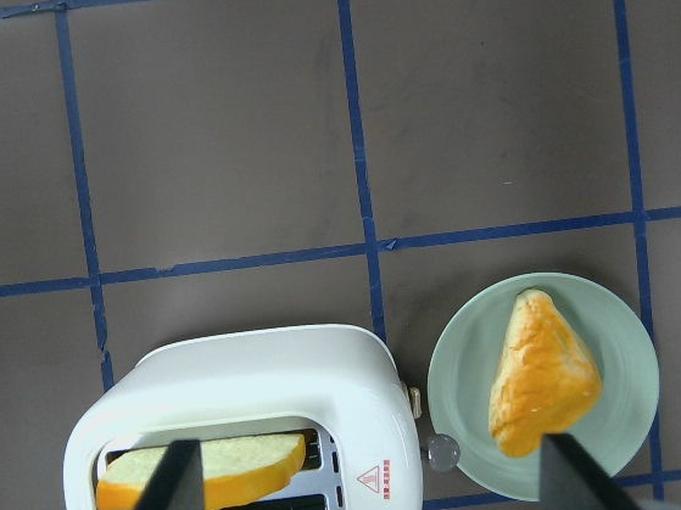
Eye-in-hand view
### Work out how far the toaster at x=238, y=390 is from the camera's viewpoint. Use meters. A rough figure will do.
0.35 meters from the camera.

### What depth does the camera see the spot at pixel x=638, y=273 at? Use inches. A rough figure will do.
I'd say 20 inches.

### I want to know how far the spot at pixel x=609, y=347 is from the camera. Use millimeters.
It's 506 millimeters away.

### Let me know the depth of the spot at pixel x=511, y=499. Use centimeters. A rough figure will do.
About 52 centimeters from the camera.

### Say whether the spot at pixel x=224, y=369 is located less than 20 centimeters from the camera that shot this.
No

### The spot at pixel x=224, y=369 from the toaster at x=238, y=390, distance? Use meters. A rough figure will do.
Estimated: 0.04 meters.

